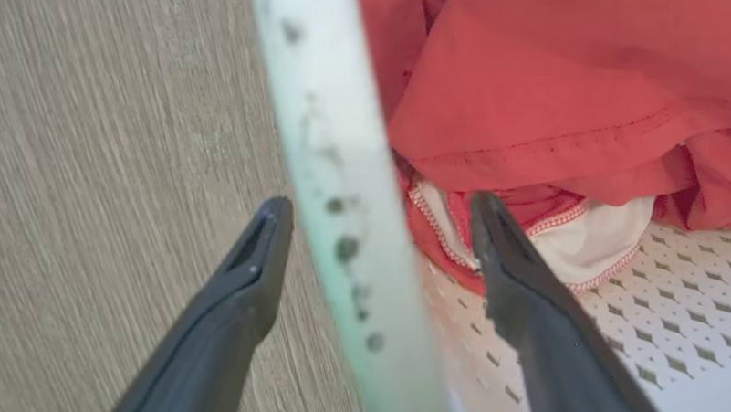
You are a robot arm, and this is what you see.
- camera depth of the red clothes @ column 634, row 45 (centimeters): 11.5
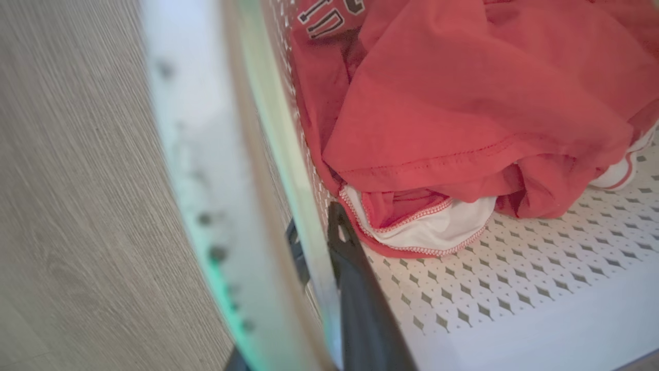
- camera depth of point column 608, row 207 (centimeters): 18.2
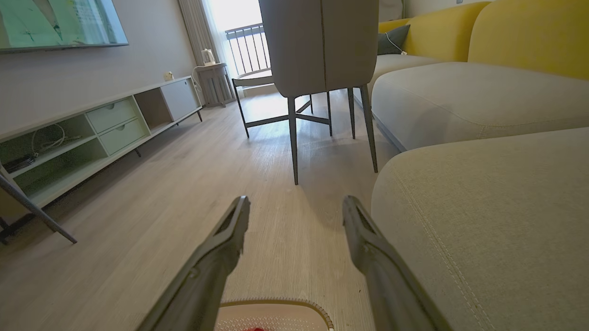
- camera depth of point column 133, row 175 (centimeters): 168.6
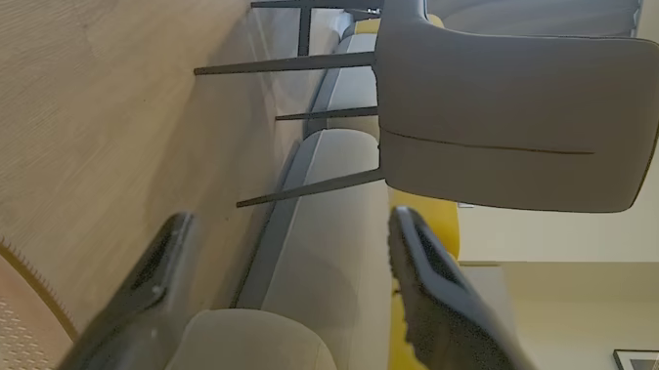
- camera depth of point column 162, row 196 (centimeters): 93.0
